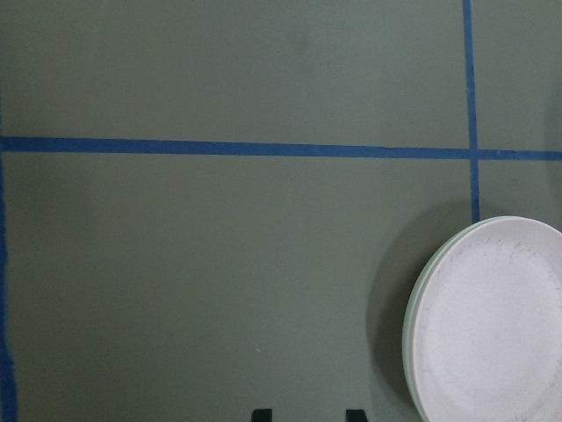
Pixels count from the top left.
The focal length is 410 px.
Looking at point (325, 76) and point (25, 68), what sits nearer the lens is point (25, 68).
Along the camera's viewing axis, point (126, 131) is two hundred ninety-eight millimetres out.
As the crow flies, point (477, 395) to point (325, 76) is three hundred twenty-six millimetres.
Point (477, 395) has a depth from the camera of three hundred eighty-five millimetres.
The distance from the camera to point (404, 74) comes out to three hundred seventy-six millimetres.
